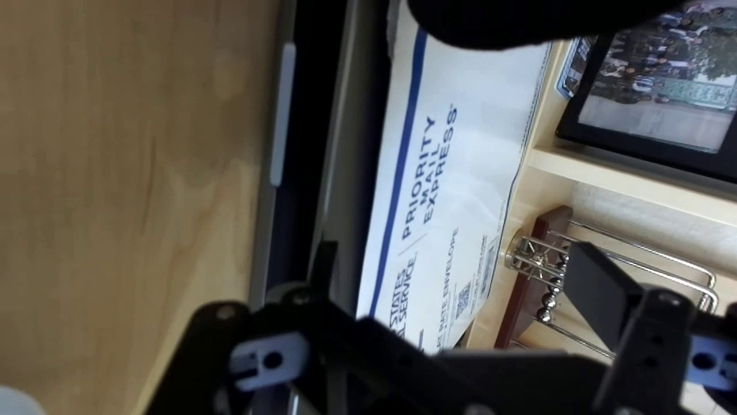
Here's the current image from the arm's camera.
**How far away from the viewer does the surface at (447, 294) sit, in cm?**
The surface at (447, 294) appears at a camera distance of 29.5 centimetres.

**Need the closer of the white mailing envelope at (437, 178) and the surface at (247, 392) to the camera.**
Checking the white mailing envelope at (437, 178) against the surface at (247, 392), the one with less depth is the surface at (247, 392).

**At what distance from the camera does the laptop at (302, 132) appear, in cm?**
The laptop at (302, 132) lies at roughly 15.4 centimetres from the camera.

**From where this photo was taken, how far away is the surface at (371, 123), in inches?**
The depth of the surface at (371, 123) is 5.9 inches.

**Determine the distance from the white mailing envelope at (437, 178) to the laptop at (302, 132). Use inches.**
A straight line from the white mailing envelope at (437, 178) to the laptop at (302, 132) would be 3.1 inches long.

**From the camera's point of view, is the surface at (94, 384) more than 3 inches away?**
Yes.

